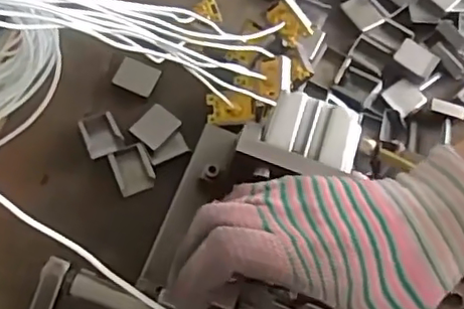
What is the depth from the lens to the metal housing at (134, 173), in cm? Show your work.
Edge pixels: (125, 146), (142, 192)
Real size parallel to the image plane ≈ 3.5 cm
Size in pixels = √((142 − 125)² + (192 − 146)²) = 49 px
Focal length ≈ 600 px
Depth = focal length × real size ÷ size in pixels = 600 × 3.5 ÷ 49 = 42.9 cm
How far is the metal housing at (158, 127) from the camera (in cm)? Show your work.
Edge pixels: (141, 142), (171, 112)
Real size parallel to the image plane ≈ 3.1 cm
Size in pixels = √((171 − 141)² + (142 − 112)²) = 42 px
Depth = focal length × real size ÷ size in pixels = 600 × 3.1 ÷ 42 = 44.3 cm
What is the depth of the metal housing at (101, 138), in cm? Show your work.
Edge pixels: (92, 114), (108, 155)
Real size parallel to the image plane ≈ 3.2 cm
Size in pixels = √((108 − 92)² + (155 − 114)²) = 44 px
Depth = focal length × real size ÷ size in pixels = 600 × 3.2 ÷ 44 = 43.6 cm
